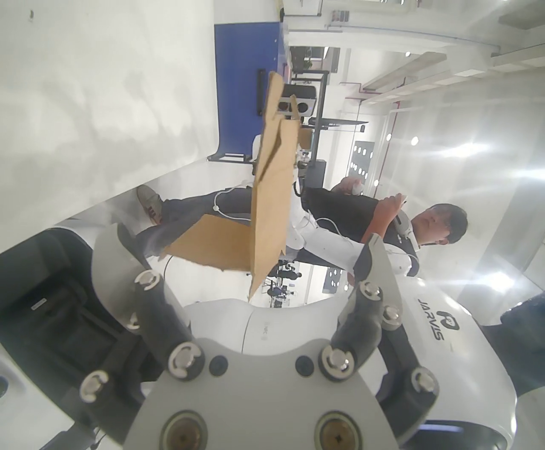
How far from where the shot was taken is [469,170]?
419.0 cm

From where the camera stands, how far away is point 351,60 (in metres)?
5.513

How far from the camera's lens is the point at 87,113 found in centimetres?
24.5

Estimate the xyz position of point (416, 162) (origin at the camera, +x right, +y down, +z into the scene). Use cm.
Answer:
(426.2, -173.8, 556.1)

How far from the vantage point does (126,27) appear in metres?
0.276

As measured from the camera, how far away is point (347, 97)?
6342 mm

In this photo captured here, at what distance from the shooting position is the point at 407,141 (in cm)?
593.2

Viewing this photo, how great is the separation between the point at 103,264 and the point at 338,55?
7.307 m

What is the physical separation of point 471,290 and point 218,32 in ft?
18.363

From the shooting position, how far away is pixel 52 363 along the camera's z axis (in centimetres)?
47.3

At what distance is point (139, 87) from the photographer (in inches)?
12.76

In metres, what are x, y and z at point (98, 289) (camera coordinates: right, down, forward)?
(-0.066, 0.026, 0.078)

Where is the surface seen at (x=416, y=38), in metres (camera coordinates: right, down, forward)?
(3.204, -3.924, 3.883)

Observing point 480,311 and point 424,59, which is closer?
point 480,311

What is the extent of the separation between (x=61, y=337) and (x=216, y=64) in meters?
0.936

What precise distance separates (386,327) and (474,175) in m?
6.084

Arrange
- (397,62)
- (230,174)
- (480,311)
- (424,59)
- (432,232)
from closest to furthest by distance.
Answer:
1. (432,232)
2. (230,174)
3. (480,311)
4. (424,59)
5. (397,62)

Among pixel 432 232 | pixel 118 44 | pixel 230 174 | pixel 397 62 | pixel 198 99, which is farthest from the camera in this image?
pixel 397 62

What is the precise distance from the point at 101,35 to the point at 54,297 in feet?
2.241

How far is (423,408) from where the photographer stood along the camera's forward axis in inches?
2.25

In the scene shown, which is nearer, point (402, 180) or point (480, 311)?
point (480, 311)

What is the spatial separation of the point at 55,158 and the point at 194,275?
1.980 metres

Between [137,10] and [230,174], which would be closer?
[137,10]
